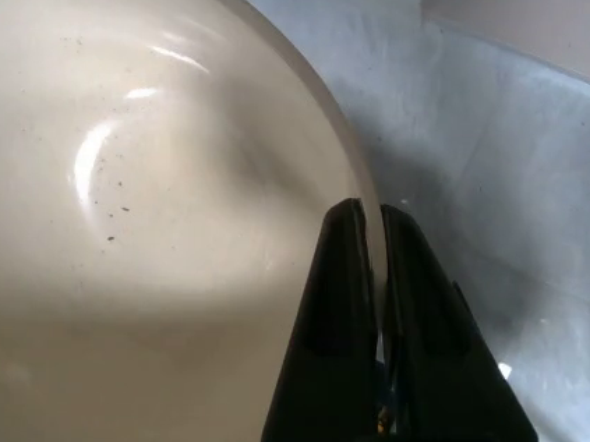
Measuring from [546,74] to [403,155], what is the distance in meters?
0.206

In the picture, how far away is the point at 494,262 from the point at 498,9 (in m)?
0.324

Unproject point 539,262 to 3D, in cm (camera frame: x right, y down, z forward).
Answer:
(33.4, 5.7, 58.8)

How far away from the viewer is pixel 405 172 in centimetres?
64.2

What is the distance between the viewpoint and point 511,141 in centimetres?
58.2

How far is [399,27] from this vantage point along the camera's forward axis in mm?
603

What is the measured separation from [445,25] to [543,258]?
0.330 m

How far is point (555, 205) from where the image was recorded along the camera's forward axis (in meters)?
0.569

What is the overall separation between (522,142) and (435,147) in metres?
0.113

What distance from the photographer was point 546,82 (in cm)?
54.3

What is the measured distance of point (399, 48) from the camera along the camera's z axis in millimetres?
616

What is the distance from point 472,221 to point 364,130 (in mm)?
200

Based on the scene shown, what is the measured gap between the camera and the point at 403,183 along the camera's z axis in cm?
64.6

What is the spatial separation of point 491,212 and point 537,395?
0.937 ft

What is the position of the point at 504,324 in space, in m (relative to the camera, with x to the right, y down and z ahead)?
(0.302, 0.149, 0.623)

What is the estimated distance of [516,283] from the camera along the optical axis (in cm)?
60.4

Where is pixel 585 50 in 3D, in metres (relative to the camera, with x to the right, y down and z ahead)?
(0.314, -0.184, 0.463)

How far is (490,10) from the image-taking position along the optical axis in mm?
488
